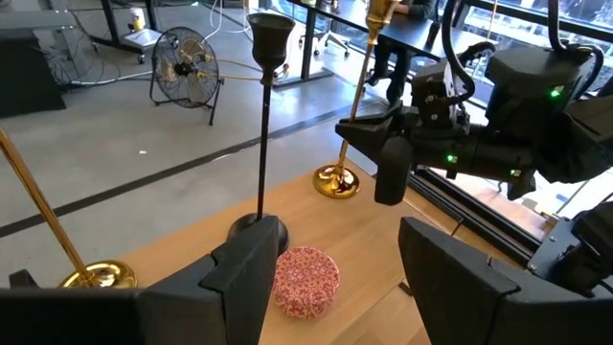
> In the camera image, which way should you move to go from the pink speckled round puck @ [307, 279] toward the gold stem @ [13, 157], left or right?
Left
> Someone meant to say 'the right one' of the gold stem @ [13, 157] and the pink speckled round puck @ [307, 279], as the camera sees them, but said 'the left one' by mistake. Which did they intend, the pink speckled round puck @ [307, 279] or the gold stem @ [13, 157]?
The pink speckled round puck
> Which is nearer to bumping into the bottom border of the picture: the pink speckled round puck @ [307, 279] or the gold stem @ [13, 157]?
The pink speckled round puck
